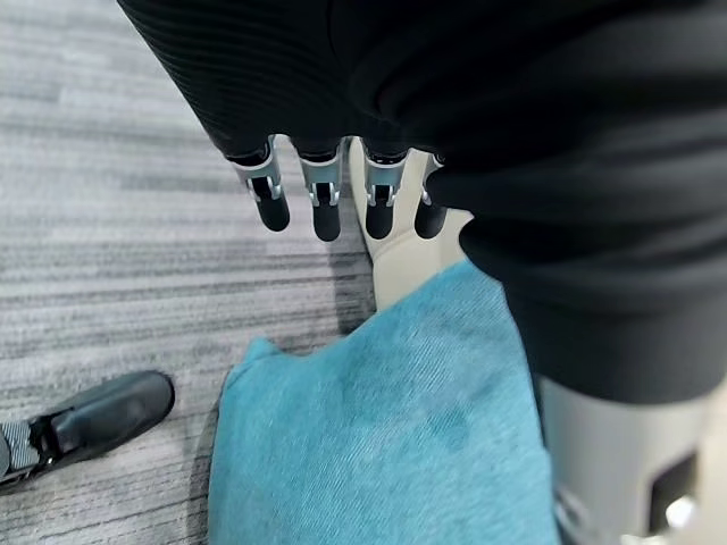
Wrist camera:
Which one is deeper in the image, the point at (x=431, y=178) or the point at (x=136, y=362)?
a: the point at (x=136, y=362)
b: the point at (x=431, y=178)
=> a
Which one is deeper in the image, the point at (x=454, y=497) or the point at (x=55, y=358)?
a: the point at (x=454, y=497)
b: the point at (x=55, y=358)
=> b
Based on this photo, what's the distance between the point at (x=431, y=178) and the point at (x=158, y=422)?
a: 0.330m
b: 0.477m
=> b
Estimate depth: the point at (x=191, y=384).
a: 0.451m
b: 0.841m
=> a
